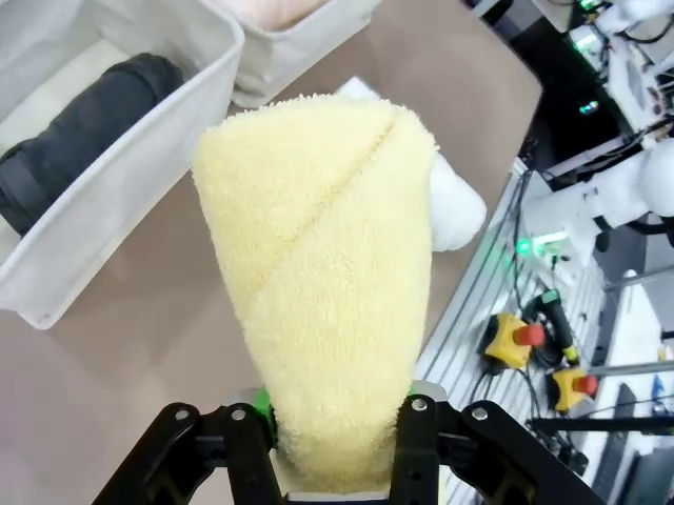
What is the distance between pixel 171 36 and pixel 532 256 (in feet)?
2.406

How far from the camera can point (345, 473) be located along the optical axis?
112 millimetres

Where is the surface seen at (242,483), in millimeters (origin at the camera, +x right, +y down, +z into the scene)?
(-22, 55, 80)

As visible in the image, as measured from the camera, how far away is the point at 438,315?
43.2 centimetres

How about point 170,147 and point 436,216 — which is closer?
point 170,147

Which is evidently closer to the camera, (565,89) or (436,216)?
(436,216)

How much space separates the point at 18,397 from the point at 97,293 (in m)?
0.131

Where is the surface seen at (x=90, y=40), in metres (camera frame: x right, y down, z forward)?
(-0.278, -0.247, 0.318)

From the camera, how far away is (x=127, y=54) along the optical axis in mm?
344

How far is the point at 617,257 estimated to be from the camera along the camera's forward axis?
83.63 inches

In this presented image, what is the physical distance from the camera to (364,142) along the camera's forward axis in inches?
3.61

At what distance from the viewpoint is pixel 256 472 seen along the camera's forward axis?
83mm

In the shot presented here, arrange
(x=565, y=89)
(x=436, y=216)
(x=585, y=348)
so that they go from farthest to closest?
(x=565, y=89) > (x=585, y=348) > (x=436, y=216)

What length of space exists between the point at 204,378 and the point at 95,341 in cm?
10.6

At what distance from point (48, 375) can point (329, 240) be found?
1.060ft

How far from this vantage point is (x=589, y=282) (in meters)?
0.817

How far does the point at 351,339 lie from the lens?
0.098 metres
